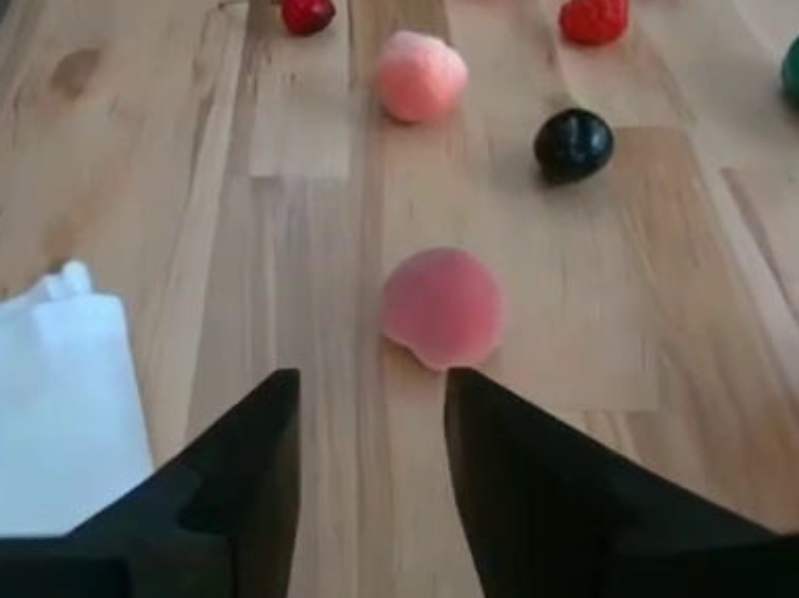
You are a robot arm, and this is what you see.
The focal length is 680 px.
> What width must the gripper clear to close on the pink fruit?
~3.2 centimeters
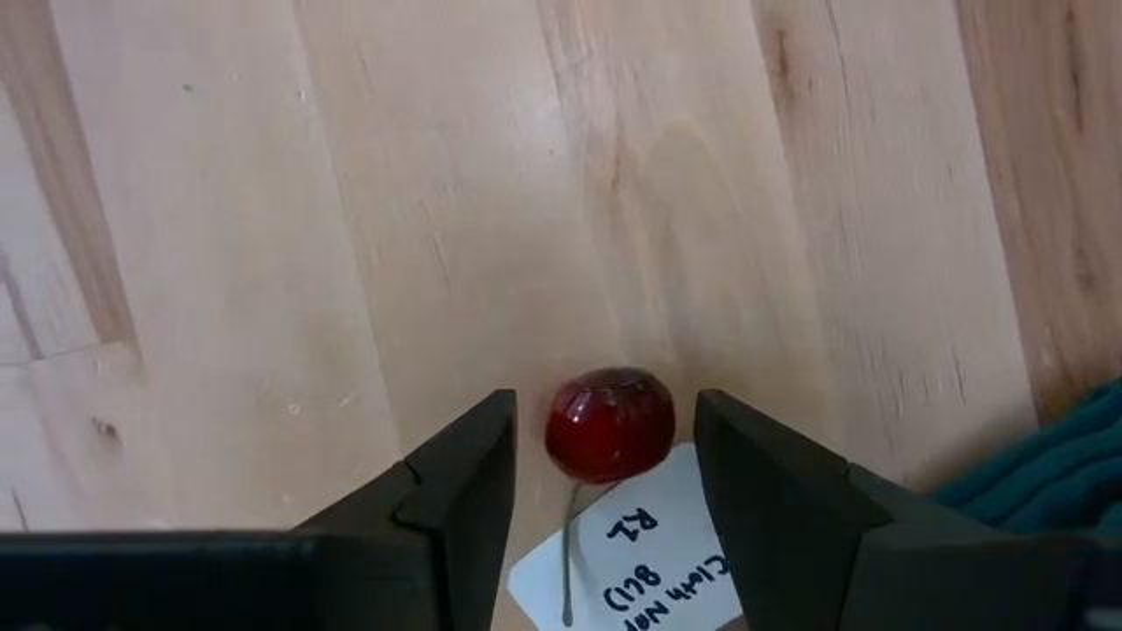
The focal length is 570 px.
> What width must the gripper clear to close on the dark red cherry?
~2.4 centimeters
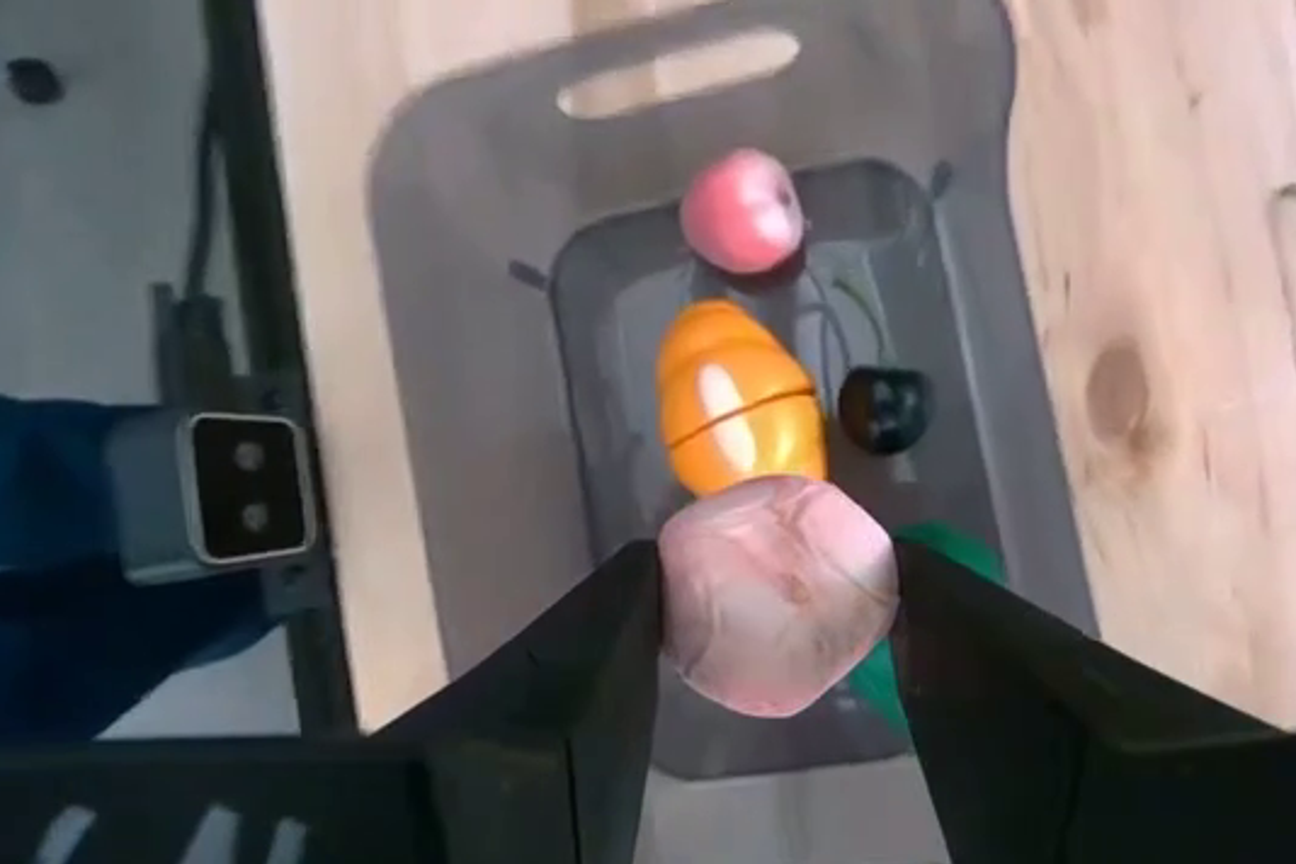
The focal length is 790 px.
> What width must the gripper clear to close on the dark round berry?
~2.4 centimeters
